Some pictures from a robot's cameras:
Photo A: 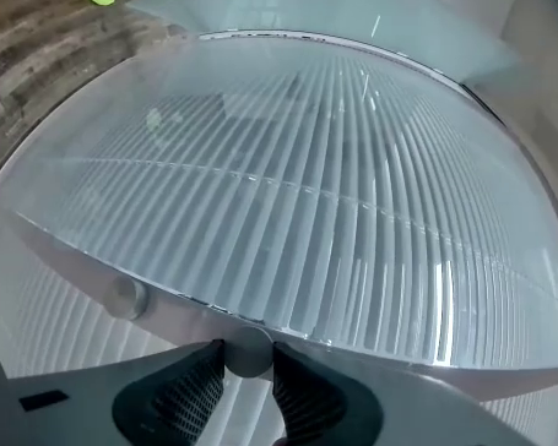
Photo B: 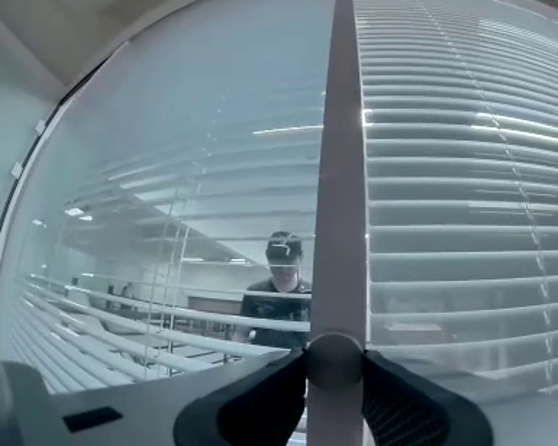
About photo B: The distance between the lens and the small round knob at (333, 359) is 3.8 in.
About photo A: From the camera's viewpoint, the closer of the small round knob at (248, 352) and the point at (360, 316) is the small round knob at (248, 352).
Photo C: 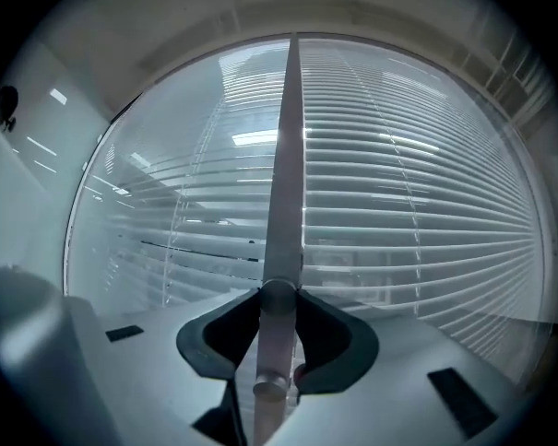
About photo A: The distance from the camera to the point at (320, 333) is 5.0 in.
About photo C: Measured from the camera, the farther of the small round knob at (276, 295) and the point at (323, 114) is the point at (323, 114).
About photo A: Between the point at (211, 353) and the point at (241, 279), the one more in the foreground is the point at (211, 353).
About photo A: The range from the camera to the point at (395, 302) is 5.8 in.
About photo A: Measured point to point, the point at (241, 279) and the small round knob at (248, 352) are 2.5 in apart.
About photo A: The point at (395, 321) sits 5.4 in from the camera.
